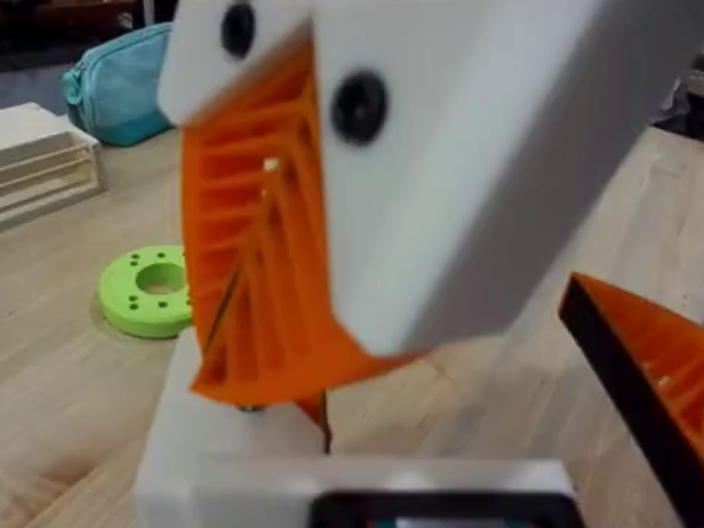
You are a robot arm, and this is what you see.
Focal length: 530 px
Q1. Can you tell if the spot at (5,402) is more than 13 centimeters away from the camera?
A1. Yes

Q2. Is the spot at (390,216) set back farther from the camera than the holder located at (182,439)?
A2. No

